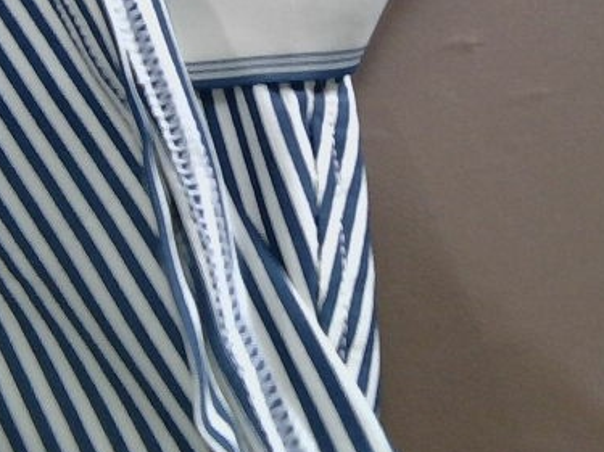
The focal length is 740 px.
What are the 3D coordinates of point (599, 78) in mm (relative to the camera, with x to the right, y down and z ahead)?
(72, -36, 180)

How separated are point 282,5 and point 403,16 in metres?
0.03

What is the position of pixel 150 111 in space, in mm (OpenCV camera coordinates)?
(-33, -25, 162)

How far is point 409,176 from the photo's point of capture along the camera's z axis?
181mm

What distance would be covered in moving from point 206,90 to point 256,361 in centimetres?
6.3

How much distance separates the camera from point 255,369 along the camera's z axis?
0.16 meters

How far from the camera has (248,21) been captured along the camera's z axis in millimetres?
171

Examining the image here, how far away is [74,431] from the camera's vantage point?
0.575ft

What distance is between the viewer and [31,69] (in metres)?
0.17

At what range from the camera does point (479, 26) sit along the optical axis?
7.15 inches

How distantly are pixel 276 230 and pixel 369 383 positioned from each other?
1.58 inches

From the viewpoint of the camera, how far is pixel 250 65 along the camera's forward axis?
0.17 m

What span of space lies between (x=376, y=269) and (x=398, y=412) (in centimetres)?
3.3

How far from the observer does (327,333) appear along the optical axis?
16.9 cm

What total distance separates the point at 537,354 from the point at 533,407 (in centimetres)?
1.2

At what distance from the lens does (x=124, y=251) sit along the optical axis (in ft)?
0.56

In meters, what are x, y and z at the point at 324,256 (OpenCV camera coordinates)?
(0.005, 0.007, 0.172)

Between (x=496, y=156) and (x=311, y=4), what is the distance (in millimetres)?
57
